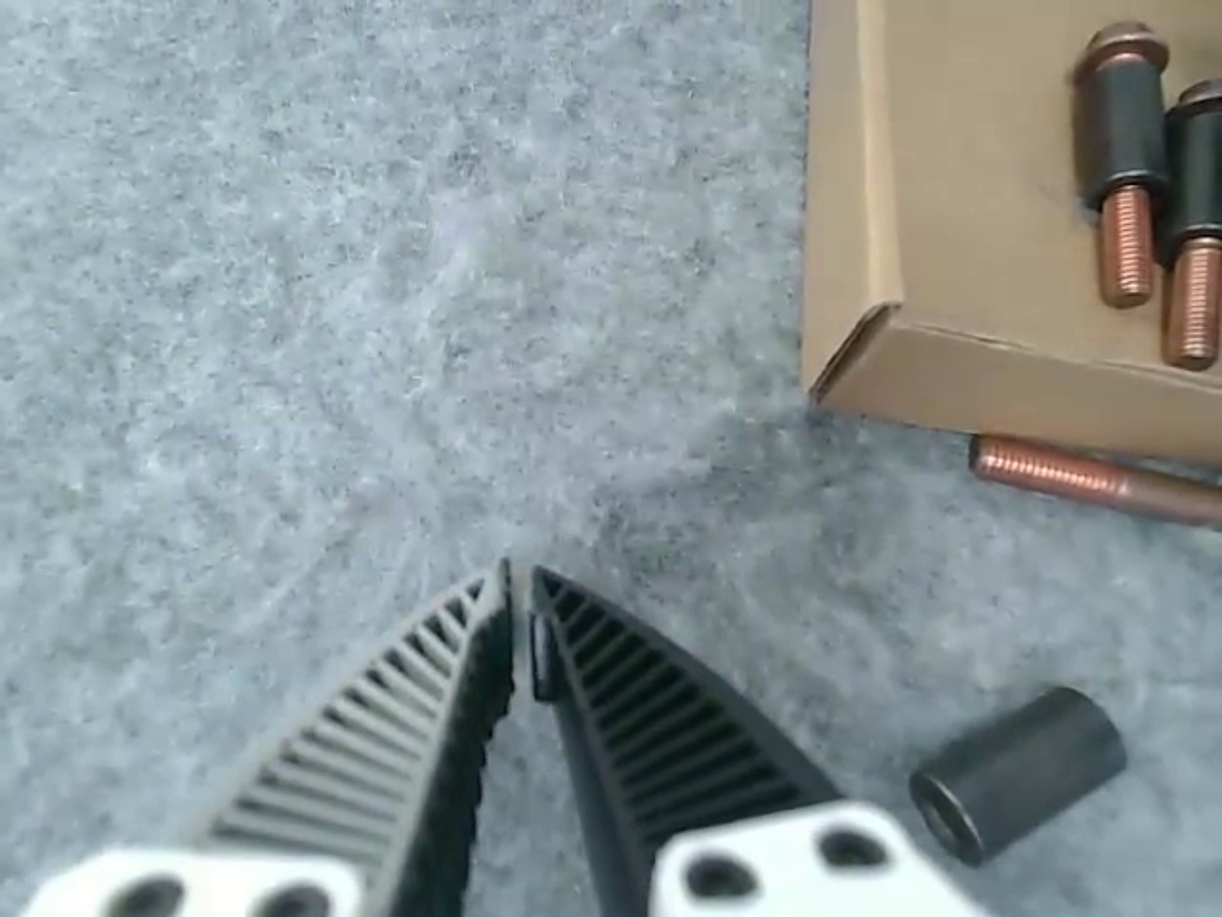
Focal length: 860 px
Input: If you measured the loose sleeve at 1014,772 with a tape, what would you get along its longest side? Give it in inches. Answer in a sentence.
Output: The actual length of the loose sleeve at 1014,772 is close to 1.4 in.
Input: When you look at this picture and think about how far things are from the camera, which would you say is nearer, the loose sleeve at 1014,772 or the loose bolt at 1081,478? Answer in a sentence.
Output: Of the loose bolt at 1081,478 and the loose sleeve at 1014,772, the one nearer the lens is the loose sleeve.
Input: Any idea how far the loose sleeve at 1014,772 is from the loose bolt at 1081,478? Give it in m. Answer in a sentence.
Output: The distance from the loose sleeve at 1014,772 to the loose bolt at 1081,478 is 0.062 m.
